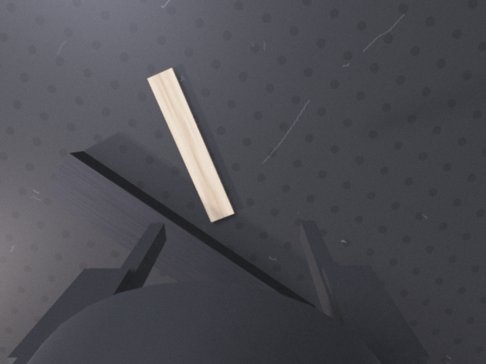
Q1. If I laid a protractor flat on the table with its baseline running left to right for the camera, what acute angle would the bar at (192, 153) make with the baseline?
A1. 68 deg

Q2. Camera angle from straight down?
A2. 11 deg

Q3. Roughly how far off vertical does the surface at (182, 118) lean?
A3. 90 deg

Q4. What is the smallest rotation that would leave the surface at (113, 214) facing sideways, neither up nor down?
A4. 90 deg

